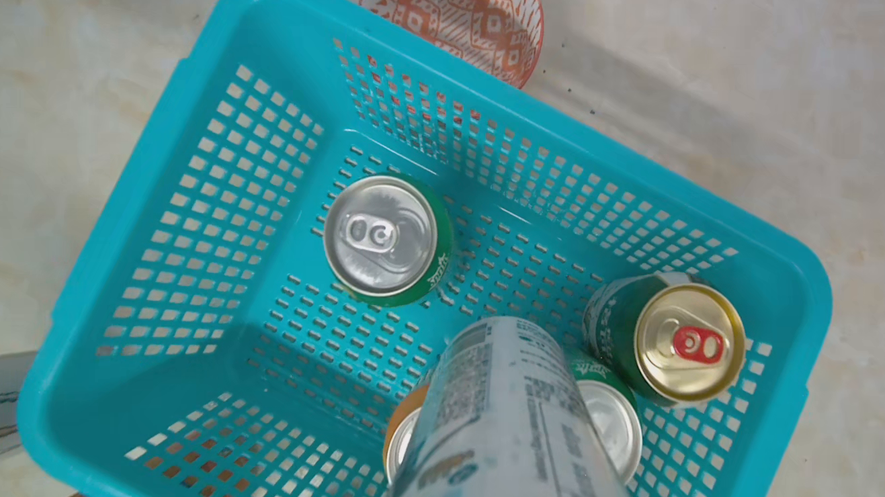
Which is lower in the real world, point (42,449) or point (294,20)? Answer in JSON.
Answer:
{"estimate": "point (294,20)"}
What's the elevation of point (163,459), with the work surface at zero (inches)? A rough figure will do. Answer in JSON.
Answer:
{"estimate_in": 4}
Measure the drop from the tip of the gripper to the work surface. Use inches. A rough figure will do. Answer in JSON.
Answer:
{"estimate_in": 9}
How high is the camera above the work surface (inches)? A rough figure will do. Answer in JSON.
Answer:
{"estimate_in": 13}
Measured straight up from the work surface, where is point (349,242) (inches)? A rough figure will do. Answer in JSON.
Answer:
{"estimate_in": 5}
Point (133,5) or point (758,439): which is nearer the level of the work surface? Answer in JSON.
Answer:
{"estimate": "point (133,5)"}
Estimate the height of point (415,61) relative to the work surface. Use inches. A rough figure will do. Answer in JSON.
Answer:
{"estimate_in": 4}
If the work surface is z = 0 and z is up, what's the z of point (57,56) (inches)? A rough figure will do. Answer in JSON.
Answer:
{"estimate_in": 0}
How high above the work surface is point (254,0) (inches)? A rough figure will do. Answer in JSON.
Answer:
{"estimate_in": 4}
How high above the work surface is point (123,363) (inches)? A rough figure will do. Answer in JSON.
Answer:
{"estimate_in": 3}
